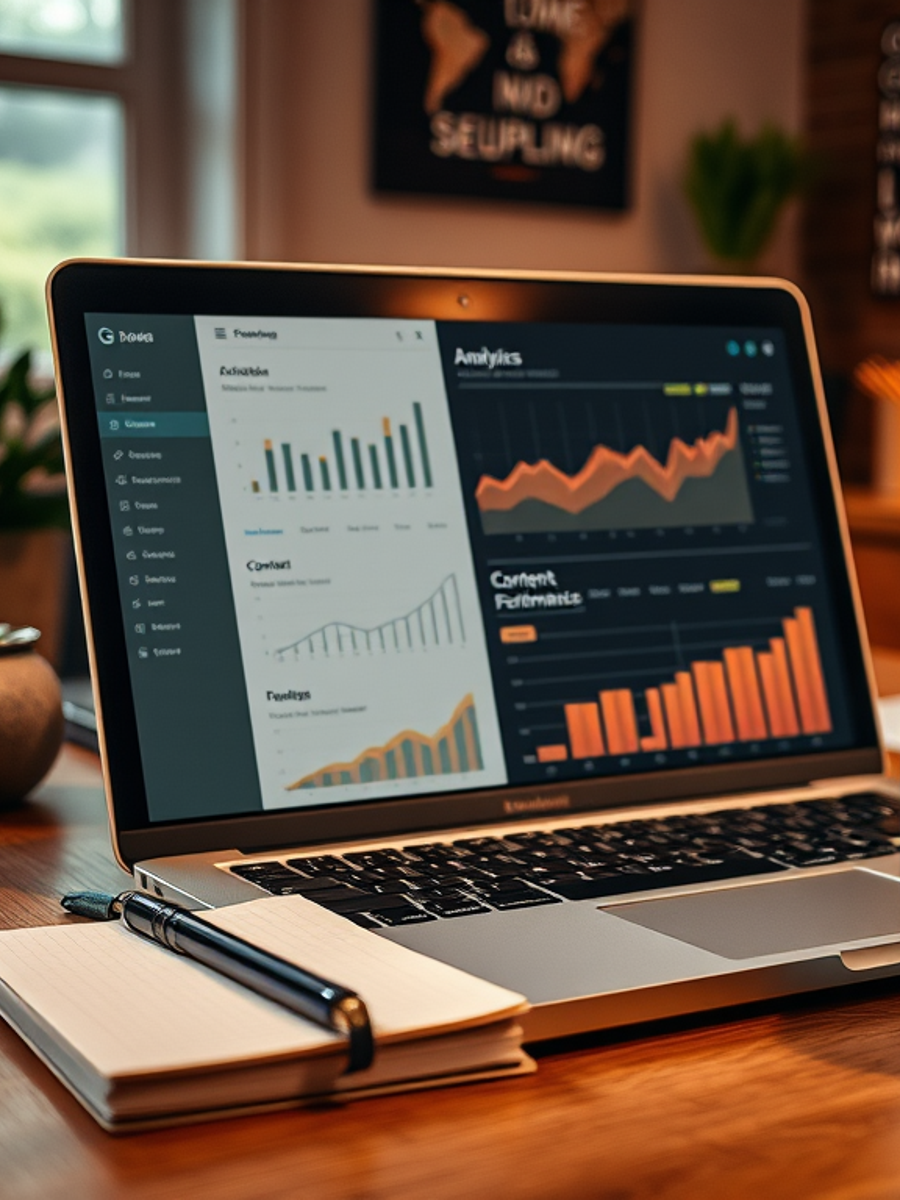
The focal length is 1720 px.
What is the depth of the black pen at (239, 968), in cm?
52.2
